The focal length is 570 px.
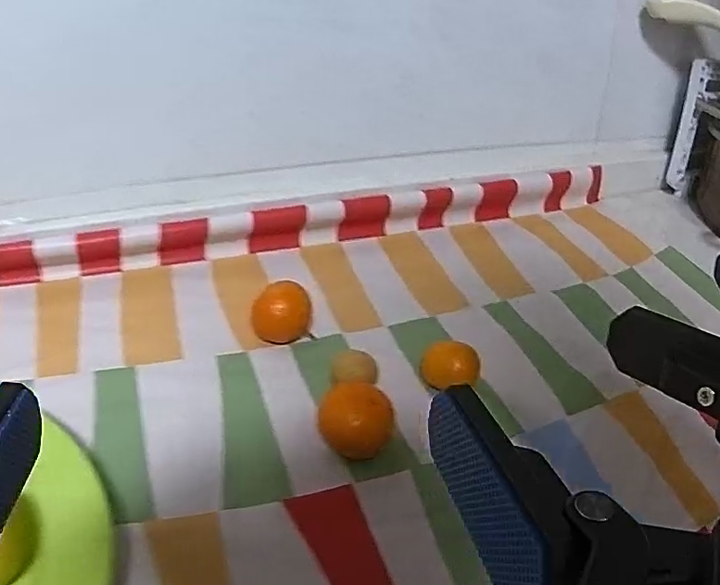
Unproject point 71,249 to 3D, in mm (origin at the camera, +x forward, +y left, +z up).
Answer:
(381, 211, 29)

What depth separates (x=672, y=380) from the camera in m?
0.126

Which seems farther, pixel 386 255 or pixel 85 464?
pixel 386 255

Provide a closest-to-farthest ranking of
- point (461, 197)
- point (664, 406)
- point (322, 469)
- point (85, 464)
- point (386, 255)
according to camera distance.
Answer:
point (85, 464) < point (322, 469) < point (664, 406) < point (386, 255) < point (461, 197)

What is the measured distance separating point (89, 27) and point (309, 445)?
11.95 inches

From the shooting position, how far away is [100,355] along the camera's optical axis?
0.337m

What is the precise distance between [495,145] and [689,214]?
280 millimetres

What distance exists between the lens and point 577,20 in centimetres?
47.2

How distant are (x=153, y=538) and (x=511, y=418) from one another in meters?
0.211

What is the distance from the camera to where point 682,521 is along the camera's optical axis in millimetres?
270

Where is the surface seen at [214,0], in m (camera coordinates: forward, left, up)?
(0.346, 0.094, 0.201)

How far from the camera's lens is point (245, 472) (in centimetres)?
28.4

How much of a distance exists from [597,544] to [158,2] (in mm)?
386

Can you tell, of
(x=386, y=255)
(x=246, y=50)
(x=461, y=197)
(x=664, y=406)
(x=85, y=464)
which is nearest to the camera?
(x=85, y=464)

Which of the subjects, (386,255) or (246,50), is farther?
(386,255)

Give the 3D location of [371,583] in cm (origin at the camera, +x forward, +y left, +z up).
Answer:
(24.1, -1.1, -13.4)

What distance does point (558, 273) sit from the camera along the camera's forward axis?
0.465 meters

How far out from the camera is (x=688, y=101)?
54.8 centimetres

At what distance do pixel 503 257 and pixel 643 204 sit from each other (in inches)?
9.68

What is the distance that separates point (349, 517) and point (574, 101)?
17.64 inches

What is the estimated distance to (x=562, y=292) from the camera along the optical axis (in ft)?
1.453

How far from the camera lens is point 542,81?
19.48 inches

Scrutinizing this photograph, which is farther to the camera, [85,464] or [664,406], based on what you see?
[664,406]
